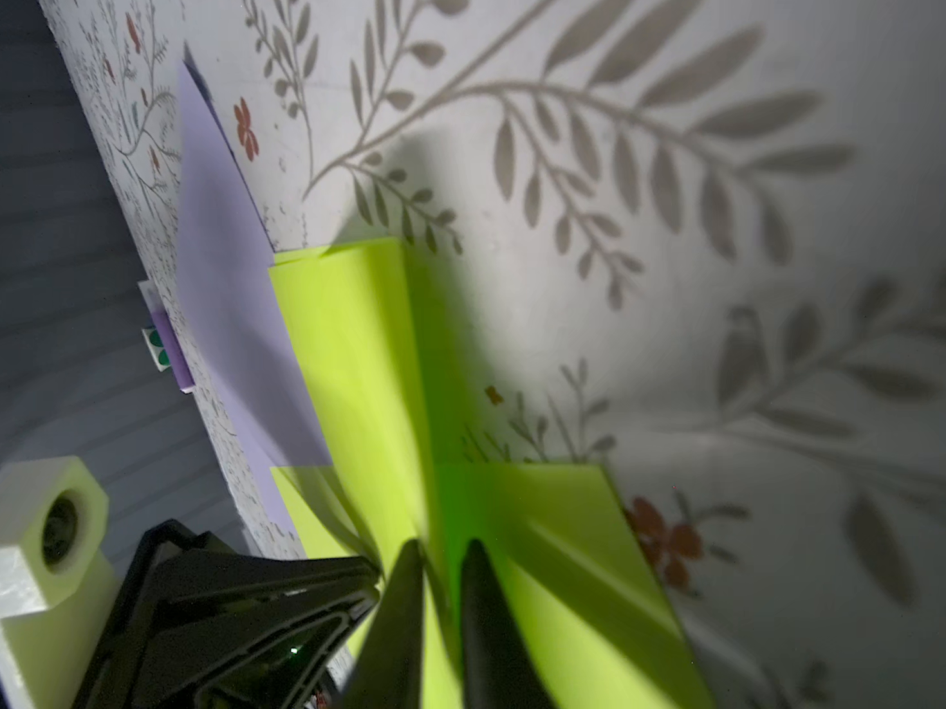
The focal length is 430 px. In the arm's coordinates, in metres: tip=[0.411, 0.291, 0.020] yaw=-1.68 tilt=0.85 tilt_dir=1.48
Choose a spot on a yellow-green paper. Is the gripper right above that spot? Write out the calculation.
Yellow-green paper: pixel (398, 488)
Where the gripper would land: (449, 563)
Offset right in the picture ≈ -0.019 m
Offset up in the picture ≈ 0.005 m
Picture right, in the arm's axes = (cos(yaw), sin(yaw)) = (cos(-1.68), sin(-1.68)) = (-0.109, -0.994)
Picture up, in the arm's axes = (-sin(yaw), cos(yaw)) = (0.994, -0.109)
Move = offset right × picture right + offset up × picture up = -0.019 × (-0.109, -0.994) + 0.005 × (0.994, -0.109) = (0.007, 0.018) m
Target = tip + move = (0.411, 0.291) + (0.007, 0.018) = (0.418, 0.309) m
Distance to move = √(0.007² + 0.018²) = 0.019 m
Lined up (within 0.02 m)? 0.019 < 0.02, so yes
